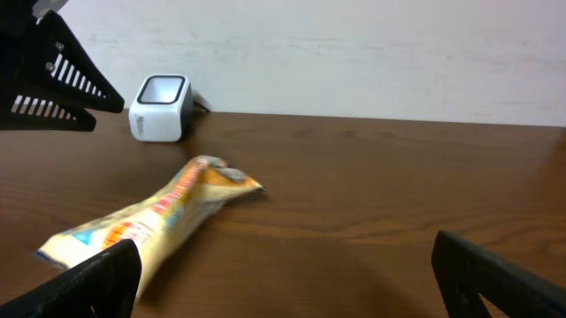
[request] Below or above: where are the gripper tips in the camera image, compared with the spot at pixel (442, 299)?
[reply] above
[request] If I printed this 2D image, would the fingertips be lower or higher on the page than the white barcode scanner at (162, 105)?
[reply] lower
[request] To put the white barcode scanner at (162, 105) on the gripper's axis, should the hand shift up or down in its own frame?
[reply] down
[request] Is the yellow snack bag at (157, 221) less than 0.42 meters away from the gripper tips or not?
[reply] yes
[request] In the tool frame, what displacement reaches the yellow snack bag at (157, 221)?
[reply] left 0.106 meters; down 0.081 meters; forward 0.128 meters
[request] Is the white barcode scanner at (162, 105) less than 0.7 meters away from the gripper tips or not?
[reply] yes
